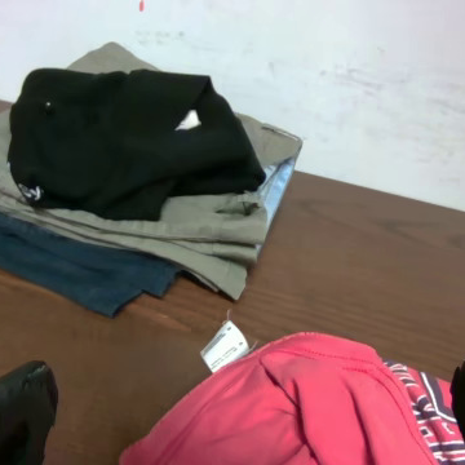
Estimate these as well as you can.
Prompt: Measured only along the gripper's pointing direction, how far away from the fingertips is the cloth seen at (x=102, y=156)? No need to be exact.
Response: 25 cm

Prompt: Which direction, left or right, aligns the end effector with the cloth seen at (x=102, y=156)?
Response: Left

